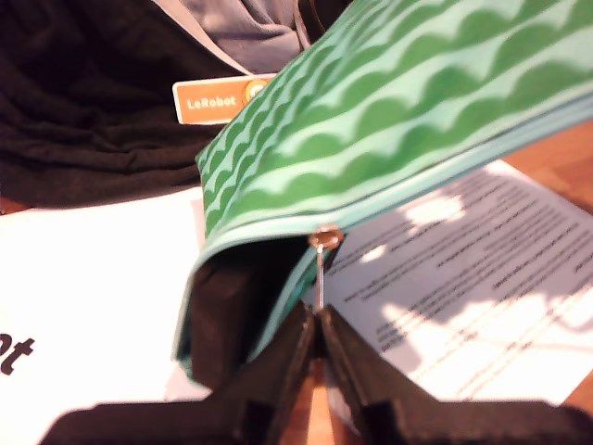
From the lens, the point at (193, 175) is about 11.9 in away.
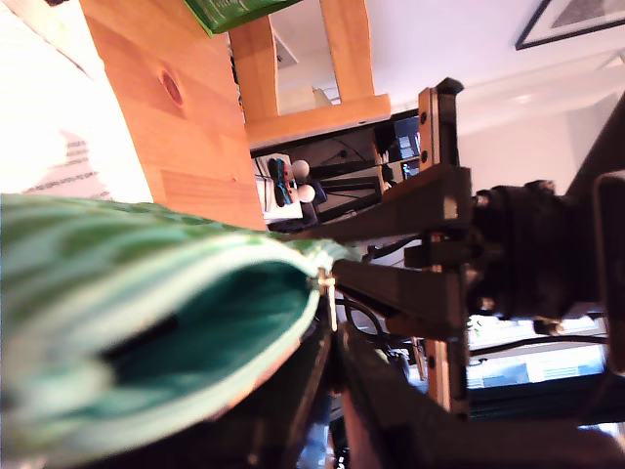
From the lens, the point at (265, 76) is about 24.0 in away.
